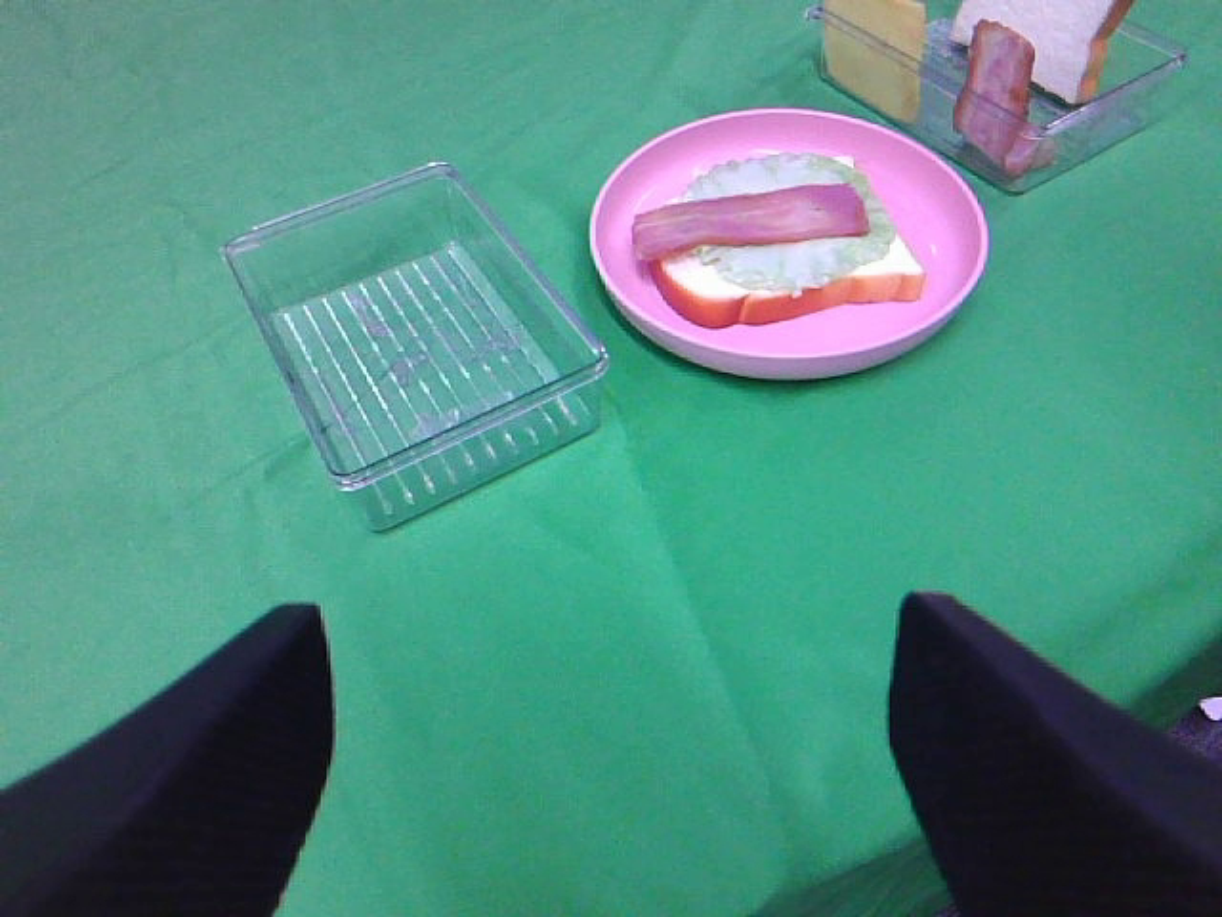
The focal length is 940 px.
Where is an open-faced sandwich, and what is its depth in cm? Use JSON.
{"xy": [778, 237], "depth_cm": 50.5}
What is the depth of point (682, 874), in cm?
33.1
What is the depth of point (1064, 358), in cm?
47.5
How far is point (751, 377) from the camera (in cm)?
46.6
